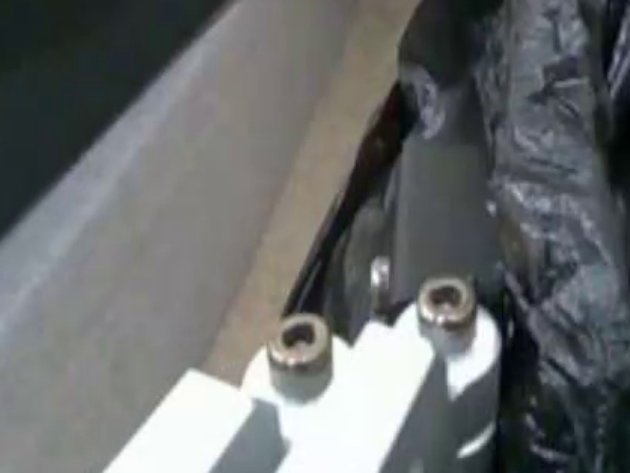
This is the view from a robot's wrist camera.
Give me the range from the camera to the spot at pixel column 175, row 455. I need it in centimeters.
8
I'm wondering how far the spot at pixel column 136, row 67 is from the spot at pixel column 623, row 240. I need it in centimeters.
45
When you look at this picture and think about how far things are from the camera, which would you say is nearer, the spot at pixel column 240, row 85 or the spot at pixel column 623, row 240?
spot at pixel column 623, row 240
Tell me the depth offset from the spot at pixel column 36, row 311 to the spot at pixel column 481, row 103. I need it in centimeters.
-33
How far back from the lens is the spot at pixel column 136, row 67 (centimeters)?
51
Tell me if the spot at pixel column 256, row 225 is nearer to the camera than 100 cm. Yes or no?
yes
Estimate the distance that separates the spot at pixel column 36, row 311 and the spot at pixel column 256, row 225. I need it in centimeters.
25
